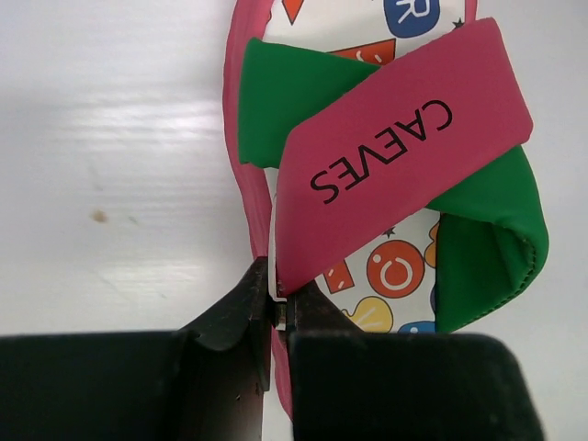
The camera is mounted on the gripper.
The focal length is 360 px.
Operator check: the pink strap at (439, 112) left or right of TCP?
right
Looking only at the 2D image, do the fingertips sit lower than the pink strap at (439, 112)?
yes
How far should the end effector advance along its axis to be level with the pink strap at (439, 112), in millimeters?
12
